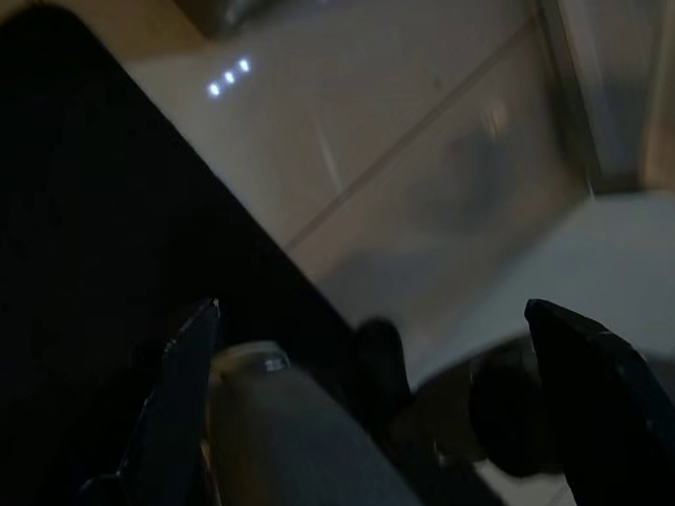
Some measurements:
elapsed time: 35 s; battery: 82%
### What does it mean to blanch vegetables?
Boil briefly, then cool in ice water.

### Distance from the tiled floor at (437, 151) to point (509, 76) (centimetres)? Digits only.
17.5

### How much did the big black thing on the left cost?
Can't tell from a photo.

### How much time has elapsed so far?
35 s

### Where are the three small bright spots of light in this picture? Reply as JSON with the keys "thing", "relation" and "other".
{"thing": "three small bright spots of light", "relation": "on", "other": "shiny tiled floor"}

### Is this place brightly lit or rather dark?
It is rather dark, with most of the scene in shadow.

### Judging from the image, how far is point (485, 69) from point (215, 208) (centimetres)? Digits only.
44.1

